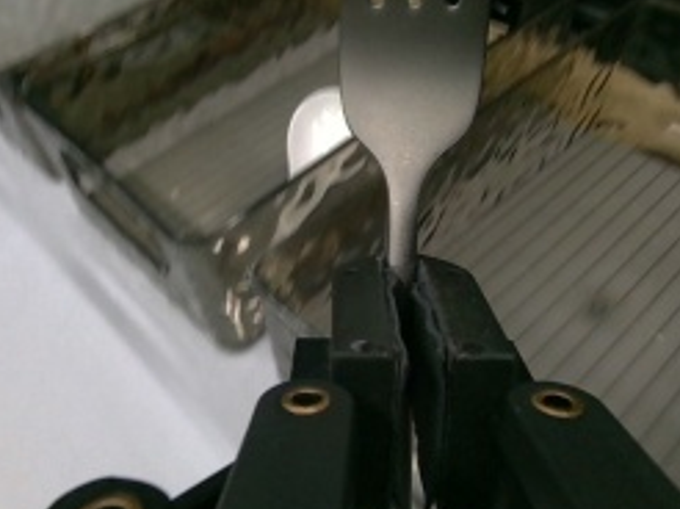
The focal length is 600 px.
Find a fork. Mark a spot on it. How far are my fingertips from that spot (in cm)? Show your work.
Where the fingertips would meet: at (384, 295), depth ≈ 11.2 cm
Fork: at (410, 59), depth ≈ 7.8 cm
Ahead = object depth − fingertip depth = 7.8 − 11.2 = -3.4 cm
Right of the fingertips ≈ 0.1 cm
Down from the fingertips ≈ -3.3 cm
Straight-line distance = √(ahead² + right² + down²) = √((-3.4)² + 0.1² + (-3.3)²) = 4.7 cm
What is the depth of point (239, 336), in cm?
26.5
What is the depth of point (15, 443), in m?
0.251
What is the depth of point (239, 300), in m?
0.249
